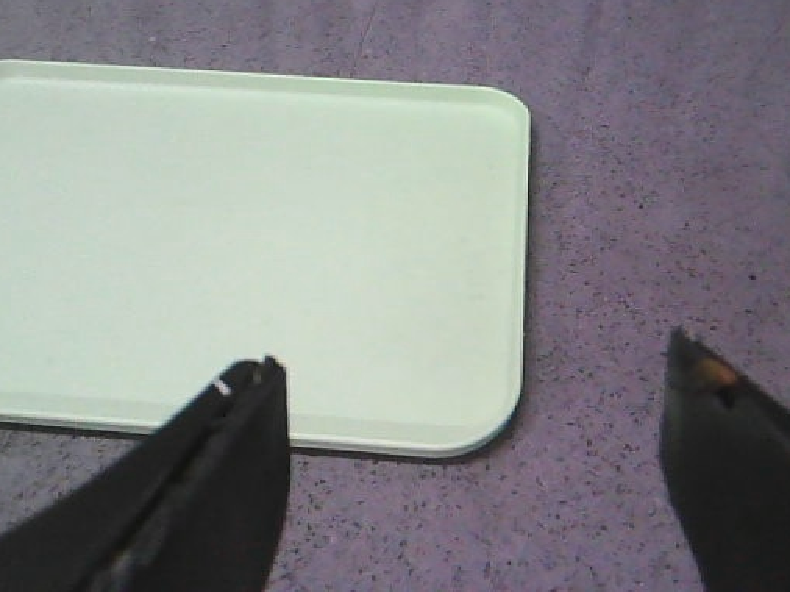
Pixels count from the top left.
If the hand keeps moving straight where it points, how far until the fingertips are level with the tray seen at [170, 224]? 274 mm.
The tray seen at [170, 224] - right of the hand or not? No
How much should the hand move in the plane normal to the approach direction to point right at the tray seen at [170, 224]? Left by 154 mm, then down by 83 mm.
